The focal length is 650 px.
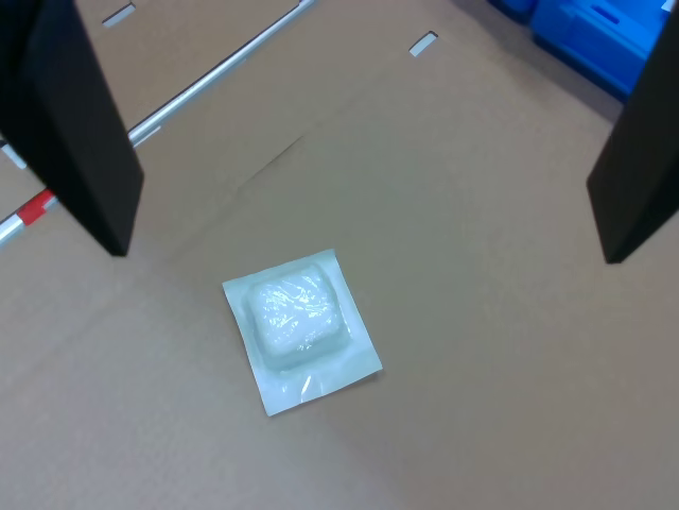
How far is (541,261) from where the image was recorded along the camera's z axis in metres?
0.431

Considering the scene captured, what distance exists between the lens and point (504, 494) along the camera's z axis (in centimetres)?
37.5

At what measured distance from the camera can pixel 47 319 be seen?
0.392 m

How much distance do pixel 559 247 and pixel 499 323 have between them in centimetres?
7.0

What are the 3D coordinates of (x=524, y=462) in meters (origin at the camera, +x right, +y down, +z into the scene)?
(0.105, 0.121, 0.382)

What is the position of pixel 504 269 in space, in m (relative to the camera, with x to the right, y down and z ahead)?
(0.105, 0.010, 0.427)

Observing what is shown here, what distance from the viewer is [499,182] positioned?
17.75 inches

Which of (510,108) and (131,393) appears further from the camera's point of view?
(510,108)

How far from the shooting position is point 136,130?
0.444 meters

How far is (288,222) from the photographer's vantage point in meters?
0.428

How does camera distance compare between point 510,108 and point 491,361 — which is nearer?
point 491,361

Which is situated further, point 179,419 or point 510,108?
point 510,108

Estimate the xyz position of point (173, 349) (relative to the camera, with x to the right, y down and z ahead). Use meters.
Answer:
(-0.100, 0.057, 0.391)

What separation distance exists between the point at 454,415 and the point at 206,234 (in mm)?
190

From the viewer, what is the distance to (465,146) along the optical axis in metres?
0.460

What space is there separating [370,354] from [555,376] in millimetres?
114

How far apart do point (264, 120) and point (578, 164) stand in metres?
0.221

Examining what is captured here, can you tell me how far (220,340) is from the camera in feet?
1.297

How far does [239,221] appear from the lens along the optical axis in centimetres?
42.5

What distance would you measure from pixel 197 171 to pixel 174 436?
17.0 centimetres

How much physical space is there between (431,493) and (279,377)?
0.108 m
